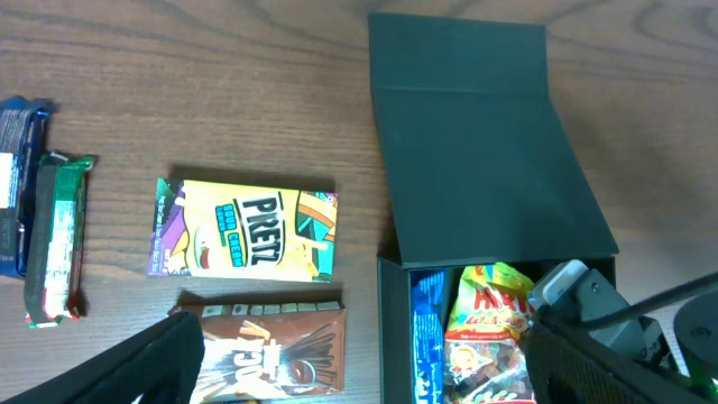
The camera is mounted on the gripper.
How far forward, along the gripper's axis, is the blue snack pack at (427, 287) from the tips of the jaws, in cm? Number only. 18.4
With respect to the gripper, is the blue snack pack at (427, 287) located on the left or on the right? right
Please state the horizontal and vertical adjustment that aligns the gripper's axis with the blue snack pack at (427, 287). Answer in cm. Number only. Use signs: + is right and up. (5.8, -13.5)
